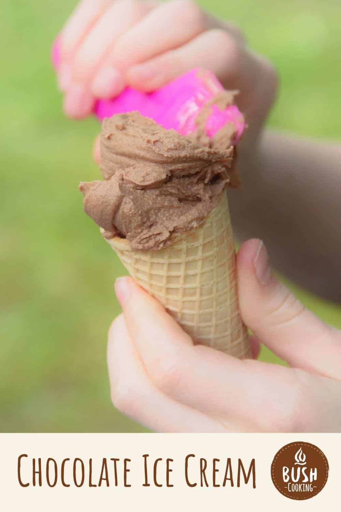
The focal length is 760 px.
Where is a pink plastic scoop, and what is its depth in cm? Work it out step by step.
Position in the image: (173, 103)
Edge pixels: (55, 66), (241, 114)
Apparent size = sqrt((241 - 55)**2 + (114 - 66)**2) = 192 px
Real size ~ 8.9 cm
Depth = focal length * real size / apparent size = 760 * 8.9 / 192 = 35.2 cm
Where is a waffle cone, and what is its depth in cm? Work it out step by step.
Position in the image: (195, 281)
Edge pixels: (173, 242), (243, 358)
Apparent size = sqrt((243 - 173)**2 + (358 - 242)**2) = 135 px
Real size ~ 6.0 cm
Depth = focal length * real size / apparent size = 760 * 6.0 / 135 = 33.8 cm
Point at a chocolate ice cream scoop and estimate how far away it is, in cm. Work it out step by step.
Position in the image: (153, 181)
Edge pixels: (79, 187), (236, 173)
Apparent size = sqrt((236 - 79)**2 + (187 - 173)**2) = 158 px
Real size ~ 6.5 cm
Depth = focal length * real size / apparent size = 760 * 6.5 / 158 = 31.3 cm
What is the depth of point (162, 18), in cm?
39.4
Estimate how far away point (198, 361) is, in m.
0.330
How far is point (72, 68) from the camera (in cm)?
41.1
